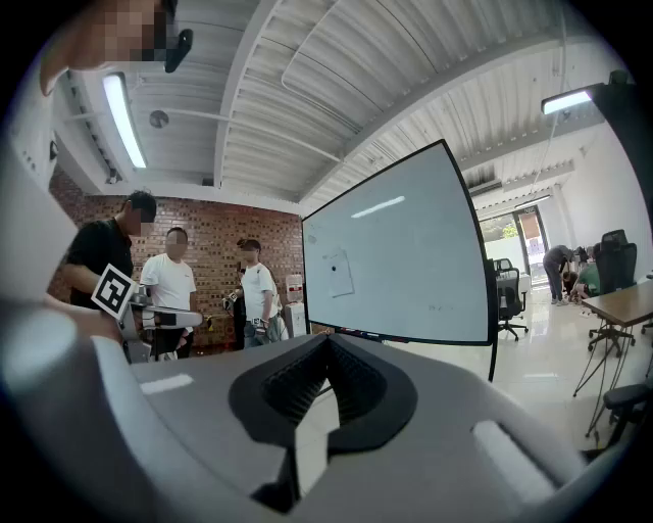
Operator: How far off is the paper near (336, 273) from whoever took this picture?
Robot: 0.99 metres
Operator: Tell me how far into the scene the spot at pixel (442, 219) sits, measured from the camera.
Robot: 0.54 metres
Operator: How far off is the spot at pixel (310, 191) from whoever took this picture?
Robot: 2.42 metres
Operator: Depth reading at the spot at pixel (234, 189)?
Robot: 2.18 metres
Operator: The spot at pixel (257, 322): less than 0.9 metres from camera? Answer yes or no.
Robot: No
